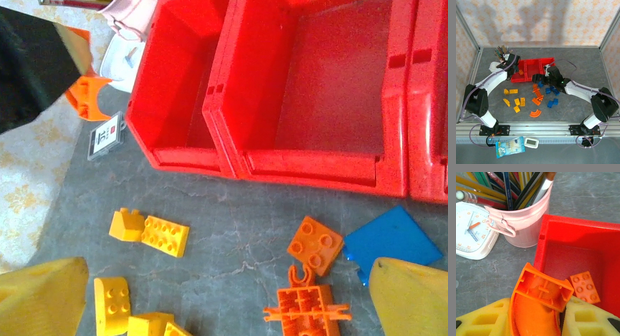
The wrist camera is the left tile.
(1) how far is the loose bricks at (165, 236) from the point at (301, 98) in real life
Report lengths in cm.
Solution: 19.7 centimetres
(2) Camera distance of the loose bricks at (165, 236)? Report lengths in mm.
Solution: 303 millimetres
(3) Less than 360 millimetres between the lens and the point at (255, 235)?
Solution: yes
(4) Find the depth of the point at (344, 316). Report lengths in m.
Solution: 0.170 metres
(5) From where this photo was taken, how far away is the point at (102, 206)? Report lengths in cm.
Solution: 42.1 centimetres
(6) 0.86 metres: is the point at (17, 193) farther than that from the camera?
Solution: no
